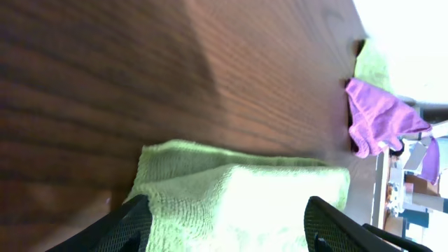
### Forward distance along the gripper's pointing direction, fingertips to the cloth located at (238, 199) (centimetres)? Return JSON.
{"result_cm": 4.4}

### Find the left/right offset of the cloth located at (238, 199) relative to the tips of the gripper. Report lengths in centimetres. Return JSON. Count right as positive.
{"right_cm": 0.9}

